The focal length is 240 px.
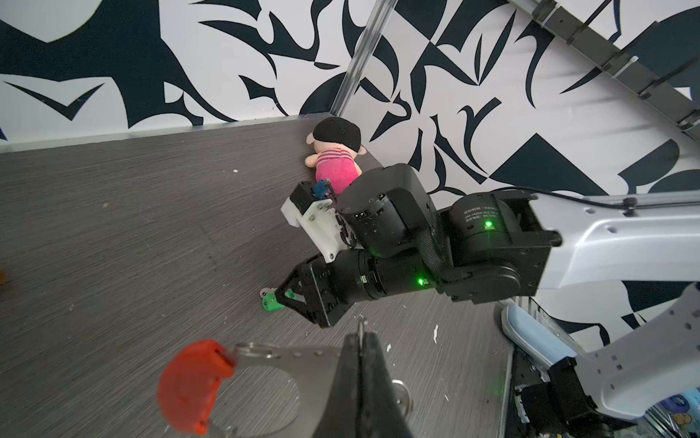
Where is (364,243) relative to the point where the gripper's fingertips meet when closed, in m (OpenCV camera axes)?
(0.006, -0.023, 0.119)

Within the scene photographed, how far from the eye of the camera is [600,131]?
1.621 ft

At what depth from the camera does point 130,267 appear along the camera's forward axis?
11.42 inches

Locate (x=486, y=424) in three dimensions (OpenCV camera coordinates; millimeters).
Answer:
(204, 321, 391)

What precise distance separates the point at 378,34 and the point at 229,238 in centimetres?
62.5

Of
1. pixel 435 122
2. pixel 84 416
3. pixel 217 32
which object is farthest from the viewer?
pixel 435 122

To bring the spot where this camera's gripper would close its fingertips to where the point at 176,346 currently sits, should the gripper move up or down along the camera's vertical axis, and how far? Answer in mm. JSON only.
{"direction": "down", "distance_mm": 90}

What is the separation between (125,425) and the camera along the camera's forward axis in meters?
0.220

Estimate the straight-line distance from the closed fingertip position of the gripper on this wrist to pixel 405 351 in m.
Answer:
0.356

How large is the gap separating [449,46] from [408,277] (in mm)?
585

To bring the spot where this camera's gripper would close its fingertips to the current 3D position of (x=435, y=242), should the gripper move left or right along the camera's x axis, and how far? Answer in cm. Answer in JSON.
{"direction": "right", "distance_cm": 6.6}

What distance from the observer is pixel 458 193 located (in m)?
0.696

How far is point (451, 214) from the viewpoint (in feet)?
0.749

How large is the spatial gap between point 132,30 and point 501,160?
73.1 cm

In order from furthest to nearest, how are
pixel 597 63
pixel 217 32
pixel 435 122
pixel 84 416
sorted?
pixel 435 122
pixel 597 63
pixel 217 32
pixel 84 416

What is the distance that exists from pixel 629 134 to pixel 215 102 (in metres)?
0.817

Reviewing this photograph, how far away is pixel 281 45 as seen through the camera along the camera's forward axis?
520mm

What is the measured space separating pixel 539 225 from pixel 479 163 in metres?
0.500

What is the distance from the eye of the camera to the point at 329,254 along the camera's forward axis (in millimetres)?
271

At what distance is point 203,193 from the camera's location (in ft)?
1.290

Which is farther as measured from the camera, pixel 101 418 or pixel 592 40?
pixel 592 40

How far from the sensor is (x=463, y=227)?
0.685 ft

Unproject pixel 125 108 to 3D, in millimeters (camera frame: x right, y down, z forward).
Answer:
(-373, -151, 390)

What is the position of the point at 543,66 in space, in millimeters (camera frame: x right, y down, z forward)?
(385, -278, 510)

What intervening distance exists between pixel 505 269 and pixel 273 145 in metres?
0.505

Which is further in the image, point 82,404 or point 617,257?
point 82,404

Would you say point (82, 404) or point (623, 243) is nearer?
point (623, 243)
